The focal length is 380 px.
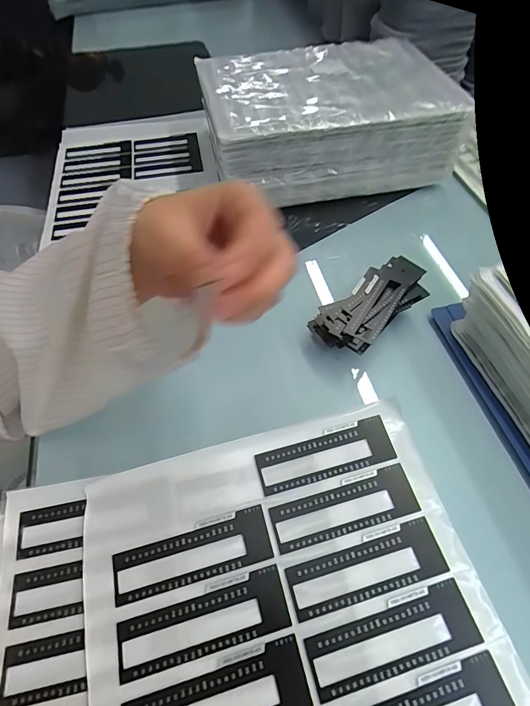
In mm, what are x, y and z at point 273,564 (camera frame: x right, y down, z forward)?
(5, 118, 212)

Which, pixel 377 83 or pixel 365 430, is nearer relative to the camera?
pixel 365 430

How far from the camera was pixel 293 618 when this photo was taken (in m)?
0.199

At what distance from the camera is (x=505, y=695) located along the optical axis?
18.1 cm

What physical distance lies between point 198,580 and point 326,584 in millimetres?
70

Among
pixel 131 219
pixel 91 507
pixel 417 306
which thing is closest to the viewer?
pixel 131 219

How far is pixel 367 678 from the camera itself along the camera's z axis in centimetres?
18.5

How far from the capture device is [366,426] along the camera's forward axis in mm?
251

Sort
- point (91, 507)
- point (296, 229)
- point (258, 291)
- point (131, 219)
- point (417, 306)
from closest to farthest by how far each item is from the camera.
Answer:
point (258, 291), point (131, 219), point (91, 507), point (417, 306), point (296, 229)

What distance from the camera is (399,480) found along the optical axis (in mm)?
236

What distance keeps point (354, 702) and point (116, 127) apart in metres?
0.656

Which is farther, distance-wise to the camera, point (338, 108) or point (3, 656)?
point (338, 108)

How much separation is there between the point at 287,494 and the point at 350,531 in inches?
1.61

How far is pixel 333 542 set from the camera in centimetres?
21.8

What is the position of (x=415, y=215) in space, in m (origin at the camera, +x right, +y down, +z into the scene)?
(0.194, -0.177, 0.490)

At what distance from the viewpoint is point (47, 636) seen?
0.197 meters

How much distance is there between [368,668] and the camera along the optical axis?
7.37 inches

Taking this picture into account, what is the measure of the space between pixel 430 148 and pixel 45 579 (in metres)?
0.498

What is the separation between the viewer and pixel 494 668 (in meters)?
0.186

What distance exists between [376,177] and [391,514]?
0.367 meters

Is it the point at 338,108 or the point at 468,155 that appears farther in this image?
the point at 468,155

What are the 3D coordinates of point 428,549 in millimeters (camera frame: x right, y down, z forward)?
(93, 111, 216)

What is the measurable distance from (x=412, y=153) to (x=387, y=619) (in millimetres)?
427
